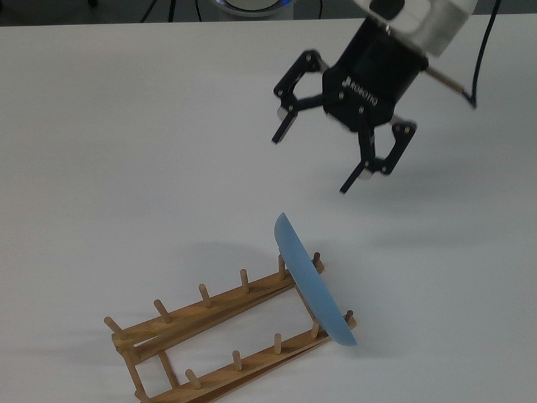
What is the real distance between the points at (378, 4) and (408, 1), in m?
0.03
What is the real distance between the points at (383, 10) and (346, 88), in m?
0.10
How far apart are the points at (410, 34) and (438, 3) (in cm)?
3.5
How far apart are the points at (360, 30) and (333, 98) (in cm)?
7.0
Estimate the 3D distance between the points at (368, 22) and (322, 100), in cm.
8.8
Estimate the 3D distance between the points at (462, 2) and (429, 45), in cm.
4.6
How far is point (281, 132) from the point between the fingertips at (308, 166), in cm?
4.8
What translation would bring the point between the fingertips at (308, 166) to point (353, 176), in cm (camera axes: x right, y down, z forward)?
4.8, 1.4, -2.0
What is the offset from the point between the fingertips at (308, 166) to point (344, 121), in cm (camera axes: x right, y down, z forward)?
3.7, -4.2, -3.6
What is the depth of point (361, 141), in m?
0.61
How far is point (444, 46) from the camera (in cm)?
56.8
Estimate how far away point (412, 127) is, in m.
0.60
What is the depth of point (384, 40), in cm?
55.4
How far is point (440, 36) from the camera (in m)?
0.55
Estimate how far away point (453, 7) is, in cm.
53.2
